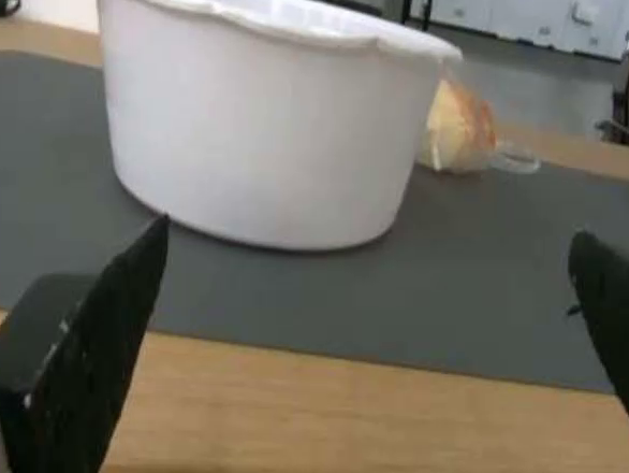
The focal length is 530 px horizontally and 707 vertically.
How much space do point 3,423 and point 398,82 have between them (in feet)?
0.701

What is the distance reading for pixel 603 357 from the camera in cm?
11.7

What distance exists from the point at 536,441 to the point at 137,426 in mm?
147

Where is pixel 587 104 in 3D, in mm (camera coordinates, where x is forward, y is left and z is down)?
(3222, -1714, -618)

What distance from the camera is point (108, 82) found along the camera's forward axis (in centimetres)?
27.7

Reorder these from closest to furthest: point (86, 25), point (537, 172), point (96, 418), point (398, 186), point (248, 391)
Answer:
1. point (96, 418)
2. point (248, 391)
3. point (398, 186)
4. point (537, 172)
5. point (86, 25)

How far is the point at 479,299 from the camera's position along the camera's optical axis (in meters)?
0.281

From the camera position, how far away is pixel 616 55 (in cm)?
300.0

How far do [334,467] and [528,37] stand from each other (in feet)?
10.163

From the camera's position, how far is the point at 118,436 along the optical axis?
166 millimetres

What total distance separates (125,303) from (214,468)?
0.072m

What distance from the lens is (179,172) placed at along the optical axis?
259 millimetres

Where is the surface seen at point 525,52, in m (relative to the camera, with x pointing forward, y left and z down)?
(3.087, -1.261, -0.824)

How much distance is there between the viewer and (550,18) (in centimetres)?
288.4

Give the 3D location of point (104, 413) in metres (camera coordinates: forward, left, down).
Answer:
(0.099, 0.040, 0.025)

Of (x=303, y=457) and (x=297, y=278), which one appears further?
(x=297, y=278)

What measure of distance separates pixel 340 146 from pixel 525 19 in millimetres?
2984

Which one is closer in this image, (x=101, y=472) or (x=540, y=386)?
(x=101, y=472)

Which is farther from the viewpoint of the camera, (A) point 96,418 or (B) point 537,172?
(B) point 537,172

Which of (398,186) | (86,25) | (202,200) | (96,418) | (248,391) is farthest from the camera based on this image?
(86,25)

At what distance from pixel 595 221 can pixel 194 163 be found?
0.348 metres

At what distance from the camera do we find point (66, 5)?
2.357ft

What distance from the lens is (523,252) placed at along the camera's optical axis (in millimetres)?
348
